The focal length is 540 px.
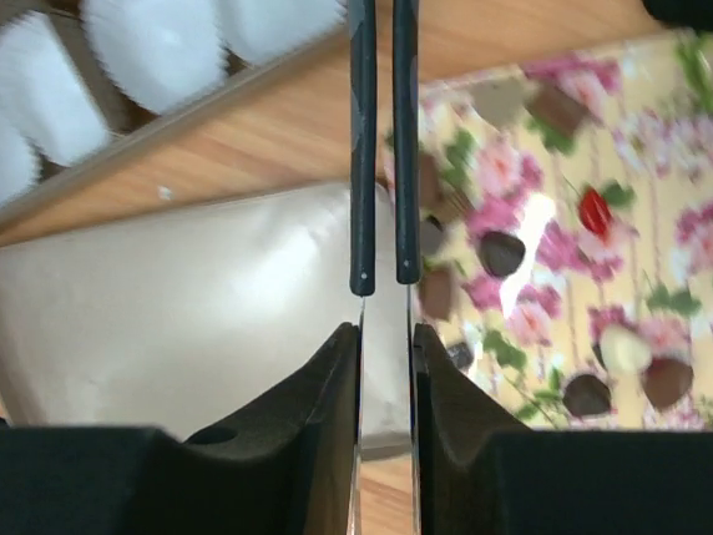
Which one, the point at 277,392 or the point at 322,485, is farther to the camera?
the point at 277,392

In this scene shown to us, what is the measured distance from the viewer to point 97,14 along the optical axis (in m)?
0.338

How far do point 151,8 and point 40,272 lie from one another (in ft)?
0.671

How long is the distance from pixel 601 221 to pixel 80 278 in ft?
1.197

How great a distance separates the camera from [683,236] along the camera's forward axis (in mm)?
328

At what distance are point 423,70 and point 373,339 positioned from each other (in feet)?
0.603

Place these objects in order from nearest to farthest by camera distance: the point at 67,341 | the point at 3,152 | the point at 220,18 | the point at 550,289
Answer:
1. the point at 220,18
2. the point at 550,289
3. the point at 3,152
4. the point at 67,341

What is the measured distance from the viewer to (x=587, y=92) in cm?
31.6

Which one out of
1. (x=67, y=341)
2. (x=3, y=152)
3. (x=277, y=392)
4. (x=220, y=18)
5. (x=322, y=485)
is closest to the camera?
(x=322, y=485)

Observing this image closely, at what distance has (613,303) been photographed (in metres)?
0.345

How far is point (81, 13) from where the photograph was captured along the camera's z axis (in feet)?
1.089

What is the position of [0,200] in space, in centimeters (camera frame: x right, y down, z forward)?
(-24.0, -4.6, 38.7)

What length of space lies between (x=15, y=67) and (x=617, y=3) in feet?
1.243

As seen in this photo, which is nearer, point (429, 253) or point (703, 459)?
point (703, 459)

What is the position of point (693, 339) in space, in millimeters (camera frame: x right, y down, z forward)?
(231, 50, 344)

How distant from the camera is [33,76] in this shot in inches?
14.47

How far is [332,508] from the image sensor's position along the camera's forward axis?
8.6 cm

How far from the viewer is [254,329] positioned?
39.5 centimetres

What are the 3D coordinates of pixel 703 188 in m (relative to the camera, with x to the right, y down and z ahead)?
(0.221, -0.050, 0.319)

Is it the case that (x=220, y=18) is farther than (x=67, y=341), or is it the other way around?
(x=67, y=341)

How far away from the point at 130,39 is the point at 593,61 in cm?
28.9

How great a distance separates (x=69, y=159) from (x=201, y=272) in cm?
11.4

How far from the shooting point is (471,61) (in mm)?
327
